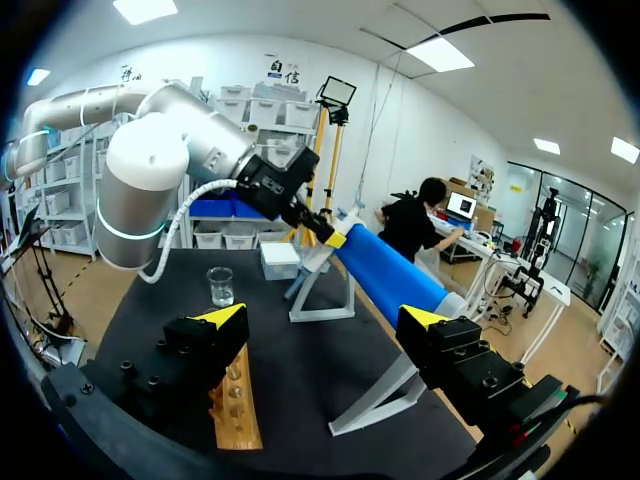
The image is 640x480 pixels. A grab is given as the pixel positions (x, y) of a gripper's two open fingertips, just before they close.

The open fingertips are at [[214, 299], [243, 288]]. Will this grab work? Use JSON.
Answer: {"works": false, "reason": "slips"}

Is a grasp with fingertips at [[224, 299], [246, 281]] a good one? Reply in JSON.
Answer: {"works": false, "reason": "slips"}

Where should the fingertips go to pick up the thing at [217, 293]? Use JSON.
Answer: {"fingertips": [[204, 285], [237, 282]]}

